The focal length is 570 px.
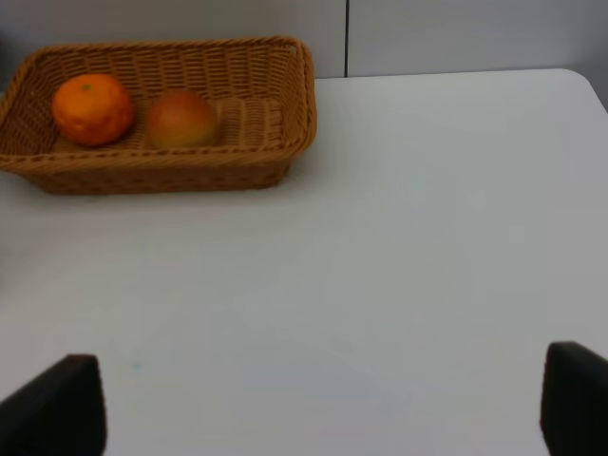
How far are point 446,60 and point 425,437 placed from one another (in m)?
0.42

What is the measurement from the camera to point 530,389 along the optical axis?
1.259 ft

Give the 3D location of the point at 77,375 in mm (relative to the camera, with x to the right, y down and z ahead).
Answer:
(-41, 27, 107)

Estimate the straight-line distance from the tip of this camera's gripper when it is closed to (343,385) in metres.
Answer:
0.28

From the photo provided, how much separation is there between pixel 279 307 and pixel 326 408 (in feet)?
0.29

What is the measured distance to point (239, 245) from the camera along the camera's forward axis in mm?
480

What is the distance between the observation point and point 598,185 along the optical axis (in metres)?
0.51

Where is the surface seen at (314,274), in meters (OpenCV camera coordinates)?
(0.010, 0.034, 0.456)

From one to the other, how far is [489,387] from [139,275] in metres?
0.28

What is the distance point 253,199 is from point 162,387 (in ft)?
0.62

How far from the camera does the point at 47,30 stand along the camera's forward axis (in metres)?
0.59

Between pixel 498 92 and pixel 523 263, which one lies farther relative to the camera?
pixel 498 92

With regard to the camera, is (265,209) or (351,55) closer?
(265,209)

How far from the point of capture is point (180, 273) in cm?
46.2

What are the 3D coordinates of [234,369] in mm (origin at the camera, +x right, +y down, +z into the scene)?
(-48, 96, 402)

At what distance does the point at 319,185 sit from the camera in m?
0.53

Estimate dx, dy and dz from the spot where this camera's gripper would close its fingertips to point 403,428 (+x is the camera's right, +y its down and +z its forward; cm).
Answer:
(6.0, 9.6, 24.9)

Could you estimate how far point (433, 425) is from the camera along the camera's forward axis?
1.214ft

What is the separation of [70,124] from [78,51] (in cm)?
9.4

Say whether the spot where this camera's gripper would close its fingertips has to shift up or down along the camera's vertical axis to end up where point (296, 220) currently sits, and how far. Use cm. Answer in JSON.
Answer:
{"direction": "up", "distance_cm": 4.0}

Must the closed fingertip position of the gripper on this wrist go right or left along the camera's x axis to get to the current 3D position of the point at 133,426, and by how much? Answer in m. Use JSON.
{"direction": "left", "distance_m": 0.115}

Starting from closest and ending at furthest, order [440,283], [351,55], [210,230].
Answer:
[440,283] < [210,230] < [351,55]

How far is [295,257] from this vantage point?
0.47 metres

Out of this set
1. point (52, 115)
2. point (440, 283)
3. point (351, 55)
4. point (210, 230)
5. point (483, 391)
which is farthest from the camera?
point (351, 55)

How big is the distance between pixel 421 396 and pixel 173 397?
16.6 centimetres

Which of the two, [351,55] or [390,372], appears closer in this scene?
[390,372]

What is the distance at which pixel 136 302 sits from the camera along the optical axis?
44.4 centimetres
